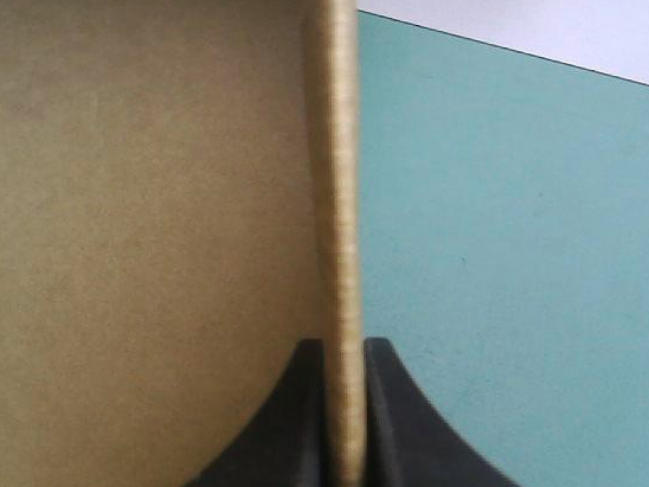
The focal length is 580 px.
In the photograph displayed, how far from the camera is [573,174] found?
0.47 metres

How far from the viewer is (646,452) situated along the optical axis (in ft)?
1.27

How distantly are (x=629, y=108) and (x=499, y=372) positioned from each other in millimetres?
266

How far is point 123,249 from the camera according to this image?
169mm

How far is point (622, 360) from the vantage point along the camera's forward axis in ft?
1.35

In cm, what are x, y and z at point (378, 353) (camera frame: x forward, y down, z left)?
(11.1, 2.1, -1.0)

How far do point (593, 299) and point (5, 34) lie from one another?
0.40 meters

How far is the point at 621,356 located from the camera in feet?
1.35

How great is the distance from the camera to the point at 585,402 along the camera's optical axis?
40.0 centimetres

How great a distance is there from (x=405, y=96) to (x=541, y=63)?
0.13m

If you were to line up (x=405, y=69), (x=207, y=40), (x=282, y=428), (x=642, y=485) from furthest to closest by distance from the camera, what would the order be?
1. (x=405, y=69)
2. (x=642, y=485)
3. (x=207, y=40)
4. (x=282, y=428)

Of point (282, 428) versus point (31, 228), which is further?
point (31, 228)

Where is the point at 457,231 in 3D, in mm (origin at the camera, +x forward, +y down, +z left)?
(450, -9, -103)

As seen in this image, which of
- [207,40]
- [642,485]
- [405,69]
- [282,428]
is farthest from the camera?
[405,69]

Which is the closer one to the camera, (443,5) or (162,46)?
(162,46)

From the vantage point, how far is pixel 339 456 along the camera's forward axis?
0.10m

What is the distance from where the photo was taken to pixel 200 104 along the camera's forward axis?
0.16 m

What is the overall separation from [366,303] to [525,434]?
13.5 cm

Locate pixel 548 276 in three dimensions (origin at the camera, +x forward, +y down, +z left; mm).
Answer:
(436, 25, -167)

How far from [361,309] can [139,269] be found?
269 millimetres

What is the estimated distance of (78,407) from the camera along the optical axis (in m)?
0.18

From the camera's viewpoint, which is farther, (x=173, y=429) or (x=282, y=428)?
(x=173, y=429)
